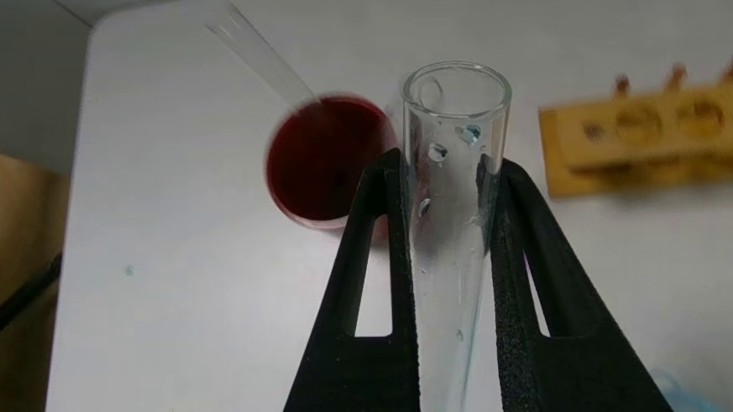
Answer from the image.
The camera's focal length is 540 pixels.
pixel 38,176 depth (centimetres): 145.4
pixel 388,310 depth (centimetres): 35.7
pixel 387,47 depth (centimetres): 42.7
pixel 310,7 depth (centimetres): 45.6
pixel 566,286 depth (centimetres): 8.9
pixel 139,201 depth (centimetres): 45.7
